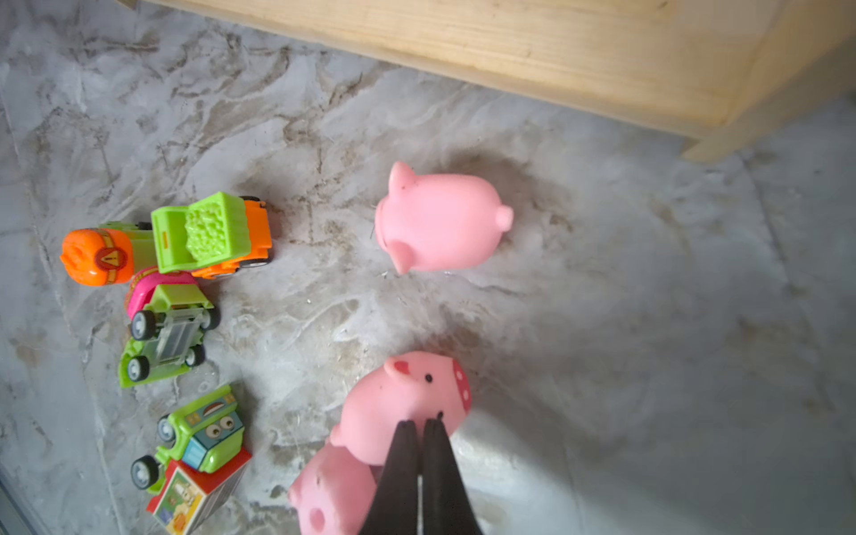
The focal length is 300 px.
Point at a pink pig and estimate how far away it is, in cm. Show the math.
Position in the image: (444, 218)
Opposite edges: (376, 213), (500, 237)
Size in the image = sqrt((500 - 376)^2 + (237 - 213)^2) = 126 px
True size: about 4.2 cm
Depth = focal length * true size / size in the image = 300 * 4.2 / 126 = 10.0 cm
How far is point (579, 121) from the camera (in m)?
0.102
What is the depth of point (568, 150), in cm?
10.3
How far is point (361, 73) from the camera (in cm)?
12.9
